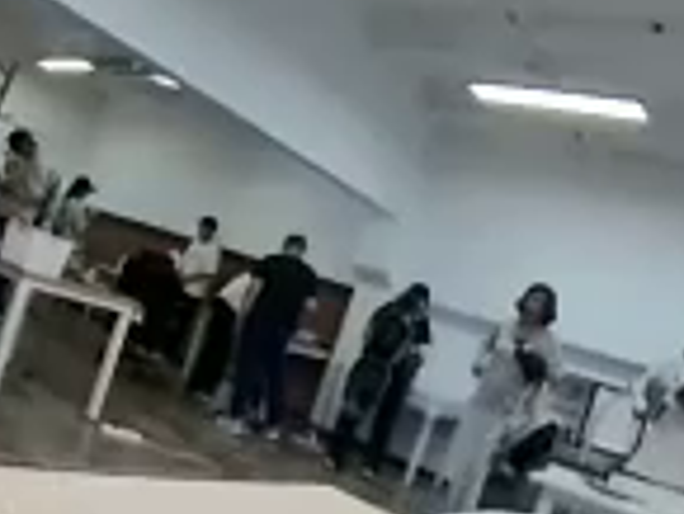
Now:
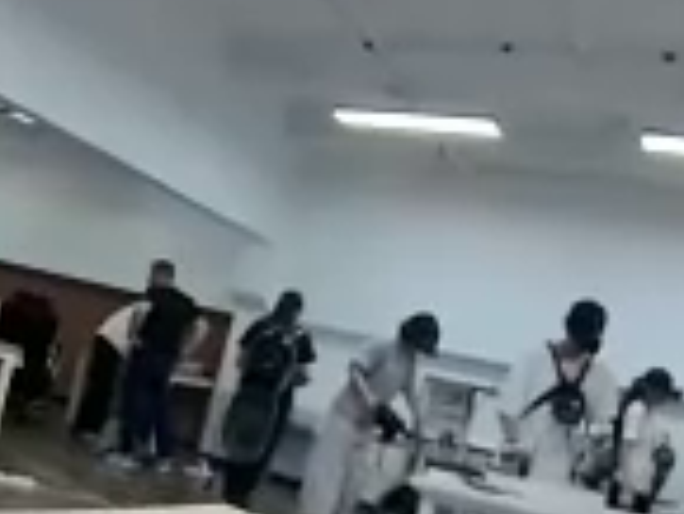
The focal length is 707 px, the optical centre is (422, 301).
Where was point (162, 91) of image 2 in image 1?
[298, 57]
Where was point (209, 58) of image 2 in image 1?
[348, 26]
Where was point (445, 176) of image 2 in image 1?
[585, 162]
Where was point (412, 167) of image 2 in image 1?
[551, 149]
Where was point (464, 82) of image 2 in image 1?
[611, 62]
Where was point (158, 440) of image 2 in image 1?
[268, 408]
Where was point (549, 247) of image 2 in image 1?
out of view
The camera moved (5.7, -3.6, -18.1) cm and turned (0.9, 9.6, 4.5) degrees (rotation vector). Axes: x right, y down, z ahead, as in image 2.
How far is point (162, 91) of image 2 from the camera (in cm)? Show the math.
In image 1: (298, 57)
Lens distortion: too large to triangulate
Depth: about 448.9 cm
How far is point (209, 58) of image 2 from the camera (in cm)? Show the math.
In image 1: (348, 26)
Lens distortion: too large to triangulate
Depth: about 479.4 cm
